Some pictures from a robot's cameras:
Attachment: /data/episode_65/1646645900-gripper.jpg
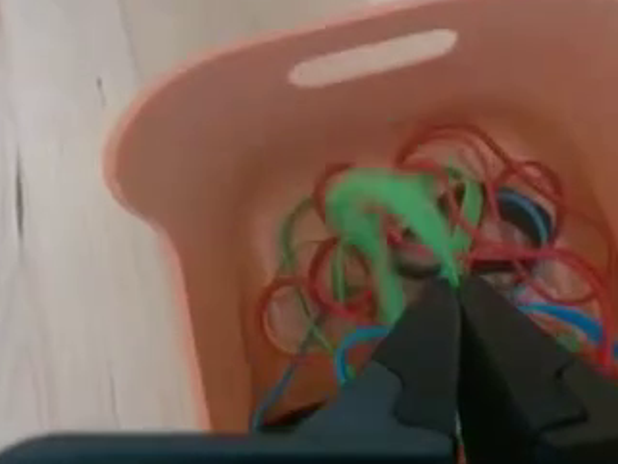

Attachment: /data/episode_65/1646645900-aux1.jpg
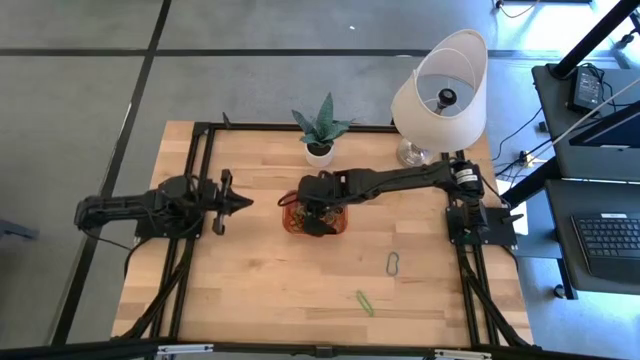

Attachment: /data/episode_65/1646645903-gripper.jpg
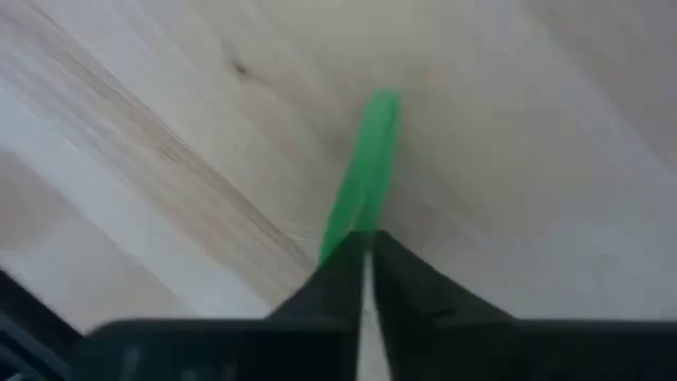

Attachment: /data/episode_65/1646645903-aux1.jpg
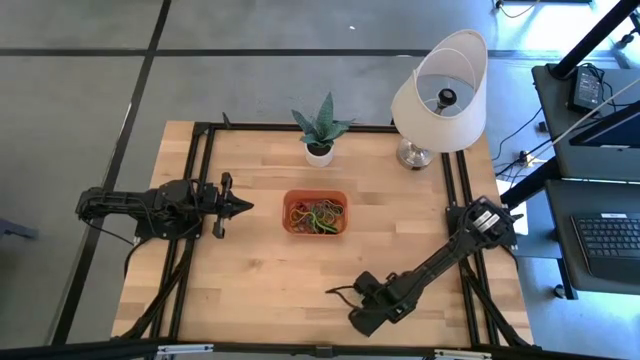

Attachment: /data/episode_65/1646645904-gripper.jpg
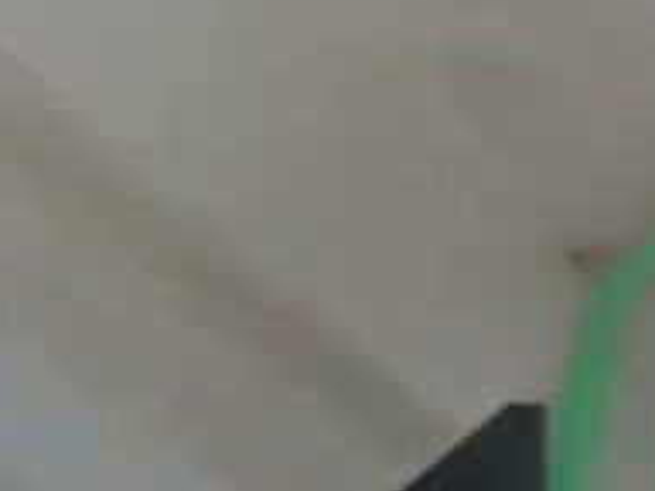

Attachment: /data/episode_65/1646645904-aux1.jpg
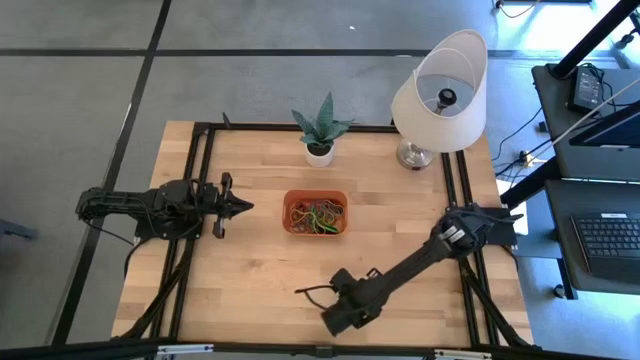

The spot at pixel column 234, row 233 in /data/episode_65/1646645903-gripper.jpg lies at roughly 10.7 cm from the camera.
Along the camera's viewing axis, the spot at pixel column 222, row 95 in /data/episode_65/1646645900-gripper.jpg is 17.2 cm out.
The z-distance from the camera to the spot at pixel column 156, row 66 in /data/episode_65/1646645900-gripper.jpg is 24.8 cm.
